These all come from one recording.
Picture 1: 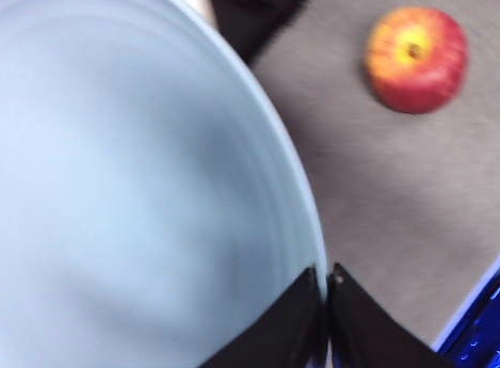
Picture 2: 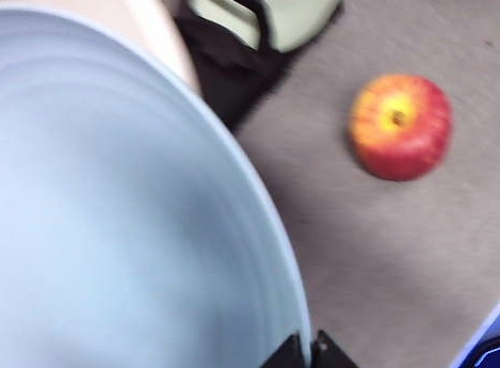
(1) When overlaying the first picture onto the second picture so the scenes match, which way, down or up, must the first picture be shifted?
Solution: Down.
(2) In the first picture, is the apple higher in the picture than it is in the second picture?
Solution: Yes.
